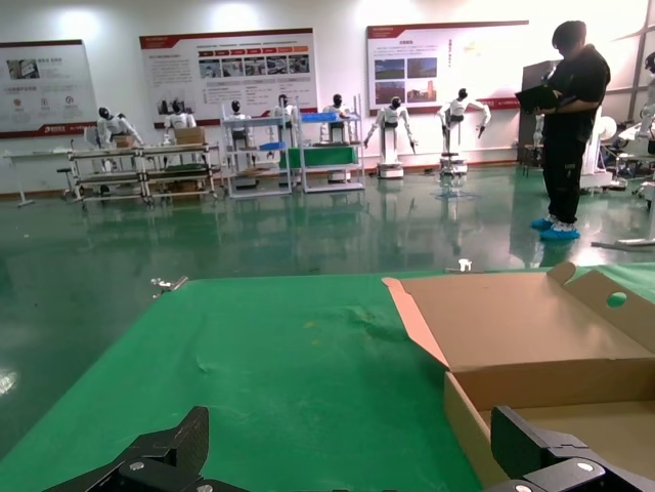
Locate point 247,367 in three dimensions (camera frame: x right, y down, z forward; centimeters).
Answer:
(-11.1, 17.6, 57.4)

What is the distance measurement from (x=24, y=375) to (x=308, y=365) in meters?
1.956

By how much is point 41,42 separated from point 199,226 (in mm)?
3758

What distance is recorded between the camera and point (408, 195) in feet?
15.798

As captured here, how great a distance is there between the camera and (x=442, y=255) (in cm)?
299.8

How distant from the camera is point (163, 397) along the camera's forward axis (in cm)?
52.0

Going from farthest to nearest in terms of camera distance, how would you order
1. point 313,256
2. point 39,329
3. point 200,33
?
1. point 200,33
2. point 313,256
3. point 39,329

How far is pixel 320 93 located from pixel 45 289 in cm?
438.4

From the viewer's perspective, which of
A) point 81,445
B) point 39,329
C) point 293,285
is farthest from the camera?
point 39,329

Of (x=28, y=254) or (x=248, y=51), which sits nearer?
(x=28, y=254)

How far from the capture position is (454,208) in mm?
4208

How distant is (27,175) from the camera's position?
5.735m

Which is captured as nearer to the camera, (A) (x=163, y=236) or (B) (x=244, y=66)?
(A) (x=163, y=236)

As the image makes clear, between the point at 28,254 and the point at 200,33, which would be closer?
the point at 28,254

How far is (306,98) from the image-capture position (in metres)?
5.840

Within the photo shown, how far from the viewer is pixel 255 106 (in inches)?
228.19

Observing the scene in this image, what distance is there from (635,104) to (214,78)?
5871 mm

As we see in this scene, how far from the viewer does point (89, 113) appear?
5611 mm

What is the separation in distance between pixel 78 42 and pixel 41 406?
5.474 meters

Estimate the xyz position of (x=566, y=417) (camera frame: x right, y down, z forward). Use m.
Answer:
(0.272, 0.195, 0.446)

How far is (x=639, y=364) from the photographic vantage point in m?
0.450

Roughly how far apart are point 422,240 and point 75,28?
5.431 meters

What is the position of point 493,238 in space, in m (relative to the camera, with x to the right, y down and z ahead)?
(1.398, -0.047, 3.311)
